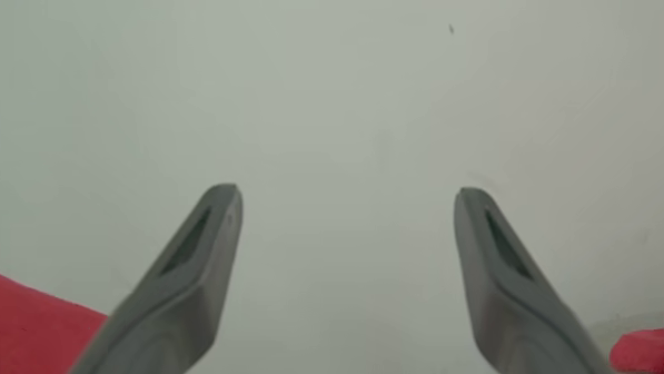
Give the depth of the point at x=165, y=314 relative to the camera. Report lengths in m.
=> 0.082 m.
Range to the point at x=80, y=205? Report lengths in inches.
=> 24.8 in.
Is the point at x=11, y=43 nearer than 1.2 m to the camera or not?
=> Yes.
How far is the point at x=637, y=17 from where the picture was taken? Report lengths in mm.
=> 500 mm.
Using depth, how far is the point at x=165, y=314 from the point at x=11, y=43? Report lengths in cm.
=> 62.2 cm.
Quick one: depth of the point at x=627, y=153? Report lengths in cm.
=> 53.8 cm.
